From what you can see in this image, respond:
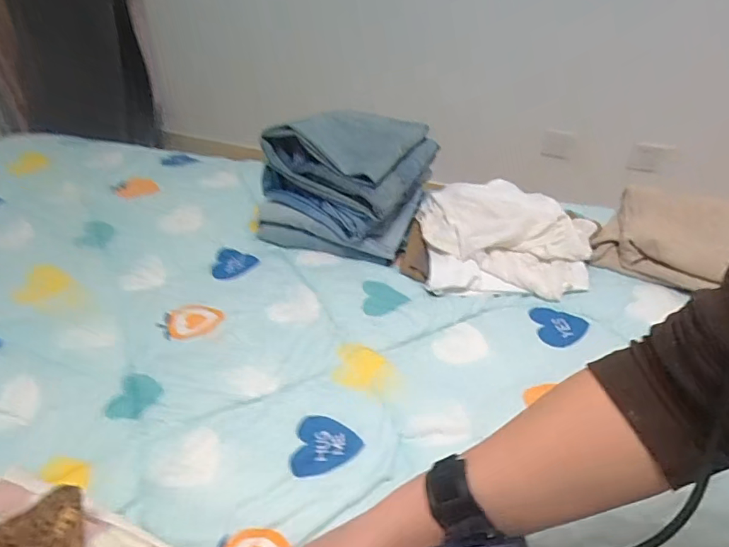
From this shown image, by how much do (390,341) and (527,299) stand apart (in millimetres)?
252

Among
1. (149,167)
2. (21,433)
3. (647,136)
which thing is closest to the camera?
(21,433)

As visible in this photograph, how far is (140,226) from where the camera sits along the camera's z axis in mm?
931

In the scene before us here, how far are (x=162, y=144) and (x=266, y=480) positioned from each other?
2.362m

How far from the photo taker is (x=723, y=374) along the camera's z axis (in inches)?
9.84

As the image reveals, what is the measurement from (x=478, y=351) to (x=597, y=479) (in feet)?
1.350

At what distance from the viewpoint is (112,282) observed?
850 millimetres

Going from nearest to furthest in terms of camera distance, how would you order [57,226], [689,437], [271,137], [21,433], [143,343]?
[689,437] → [21,433] → [143,343] → [271,137] → [57,226]

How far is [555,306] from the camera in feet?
2.536

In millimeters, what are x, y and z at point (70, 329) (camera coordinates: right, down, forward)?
(-475, 91, 749)

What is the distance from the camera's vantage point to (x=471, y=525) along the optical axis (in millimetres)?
323

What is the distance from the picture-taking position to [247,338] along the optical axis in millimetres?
736

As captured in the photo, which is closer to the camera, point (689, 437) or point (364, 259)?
point (689, 437)

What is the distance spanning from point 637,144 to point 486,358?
3.919 feet

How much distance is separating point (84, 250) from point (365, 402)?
644mm

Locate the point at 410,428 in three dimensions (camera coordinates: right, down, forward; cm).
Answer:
(6.2, 20.9, 62.2)

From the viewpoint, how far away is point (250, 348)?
722 millimetres

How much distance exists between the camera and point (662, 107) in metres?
1.356

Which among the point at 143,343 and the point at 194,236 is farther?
the point at 194,236

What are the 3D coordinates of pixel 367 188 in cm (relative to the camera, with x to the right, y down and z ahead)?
(0.5, -14.7, 80.2)

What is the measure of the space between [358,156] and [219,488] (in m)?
0.564

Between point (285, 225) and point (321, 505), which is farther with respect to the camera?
point (285, 225)

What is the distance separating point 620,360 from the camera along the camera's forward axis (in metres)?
0.316
